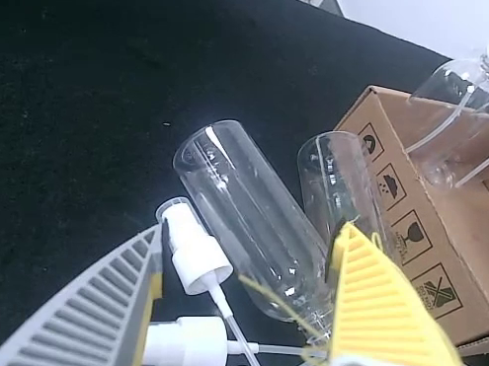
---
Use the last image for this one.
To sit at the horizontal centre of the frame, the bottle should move left.
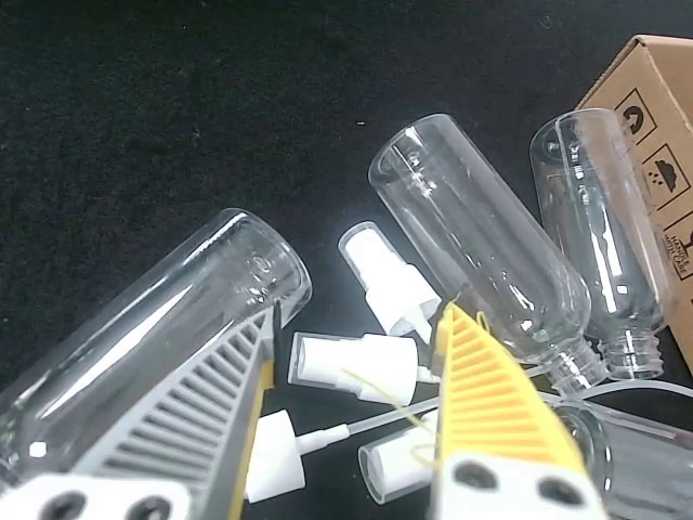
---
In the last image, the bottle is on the right.
